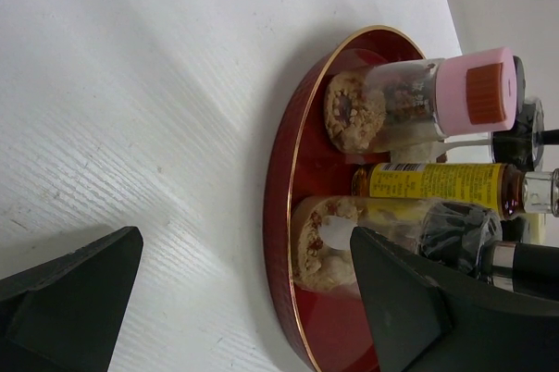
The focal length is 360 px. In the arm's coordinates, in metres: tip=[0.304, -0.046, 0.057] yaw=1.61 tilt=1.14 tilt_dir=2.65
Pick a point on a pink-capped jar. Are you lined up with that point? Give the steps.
Pink-capped jar: pixel (471, 93)
Where the gripper would land if lowered vertically: (181, 229)
Offset right in the image ≈ 0.117 m
Offset up in the image ≈ 0.072 m
Image right, in the arm's axes = (cos(yaw), sin(yaw)) = (cos(1.61), sin(1.61)) = (-0.039, 0.999)
Image up, in the arm's axes = (-sin(yaw), cos(yaw)) = (-0.999, -0.039)
Move = offset right · image right + offset up · image up = 0.117 · (-0.039, 0.999) + 0.072 · (-0.999, -0.039) = (-0.076, 0.114) m
New position = tip + move = (0.304, -0.046) + (-0.076, 0.114) = (0.228, 0.068) m
Distance to move = √((-0.076)² + 0.114²) = 0.137 m
Lined up (within 0.02 m)? 0.137 ≥ 0.02, so no
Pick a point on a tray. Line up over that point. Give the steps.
Tray: pixel (281, 199)
Where the gripper would land if lowered vertically: (181, 229)
Offset right in the image ≈ 0.053 m
Offset up in the image ≈ 0.015 m
Image right, in the arm's axes = (cos(yaw), sin(yaw)) = (cos(1.61), sin(1.61)) = (-0.039, 0.999)
Image up, in the arm's axes = (-sin(yaw), cos(yaw)) = (-0.999, -0.039)
Move = offset right · image right + offset up · image up = 0.053 · (-0.039, 0.999) + 0.015 · (-0.999, -0.039) = (-0.017, 0.052) m
New position = tip + move = (0.304, -0.046) + (-0.017, 0.052) = (0.287, 0.006) m
Distance to move = √((-0.017)² + 0.052²) = 0.055 m
Already lined up (within 0.02 m)? 0.055 ≥ 0.02, so no
